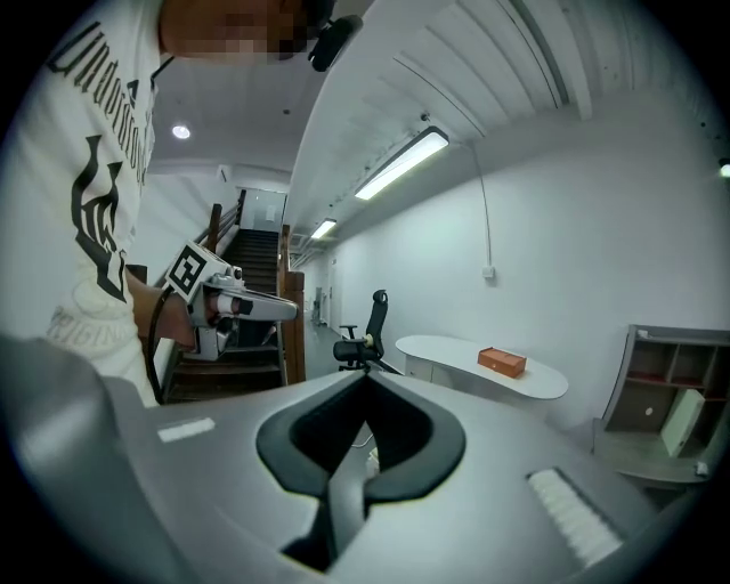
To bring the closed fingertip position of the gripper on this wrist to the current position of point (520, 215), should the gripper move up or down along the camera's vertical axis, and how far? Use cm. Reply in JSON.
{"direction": "up", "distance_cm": 58.1}

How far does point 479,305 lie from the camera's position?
1268 millimetres

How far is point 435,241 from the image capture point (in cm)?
168.1

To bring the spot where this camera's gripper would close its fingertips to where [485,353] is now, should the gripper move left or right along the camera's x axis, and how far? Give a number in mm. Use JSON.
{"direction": "right", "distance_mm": 724}

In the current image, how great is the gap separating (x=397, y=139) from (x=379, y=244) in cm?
147.0

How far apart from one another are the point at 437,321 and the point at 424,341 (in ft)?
1.188

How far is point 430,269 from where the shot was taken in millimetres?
1736

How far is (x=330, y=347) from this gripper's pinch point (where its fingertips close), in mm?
3377

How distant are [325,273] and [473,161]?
4.554 metres

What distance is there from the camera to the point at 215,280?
20.2 centimetres

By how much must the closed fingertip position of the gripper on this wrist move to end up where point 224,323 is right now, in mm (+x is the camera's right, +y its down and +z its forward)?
(-209, 1, 111)

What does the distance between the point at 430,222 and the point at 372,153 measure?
0.973m

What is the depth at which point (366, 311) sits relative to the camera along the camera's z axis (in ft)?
9.584

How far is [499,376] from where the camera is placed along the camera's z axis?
703 mm

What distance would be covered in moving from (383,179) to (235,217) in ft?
15.907

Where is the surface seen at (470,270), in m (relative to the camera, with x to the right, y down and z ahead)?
(0.893, -0.144, 1.342)

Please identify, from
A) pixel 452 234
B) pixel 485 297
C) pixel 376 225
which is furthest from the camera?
pixel 376 225

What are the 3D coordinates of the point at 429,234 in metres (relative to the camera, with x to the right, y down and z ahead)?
(0.678, -0.572, 1.743)

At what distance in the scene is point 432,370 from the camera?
3.564 ft

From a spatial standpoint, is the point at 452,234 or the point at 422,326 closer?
the point at 452,234

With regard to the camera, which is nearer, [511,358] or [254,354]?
[511,358]

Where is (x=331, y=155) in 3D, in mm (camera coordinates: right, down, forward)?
(-375, -1431, 1584)

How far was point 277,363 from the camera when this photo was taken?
5.690ft

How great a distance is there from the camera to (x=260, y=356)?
1733 millimetres

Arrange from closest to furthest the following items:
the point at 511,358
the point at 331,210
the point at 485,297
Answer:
the point at 511,358
the point at 485,297
the point at 331,210

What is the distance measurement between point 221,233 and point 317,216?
2.230 metres
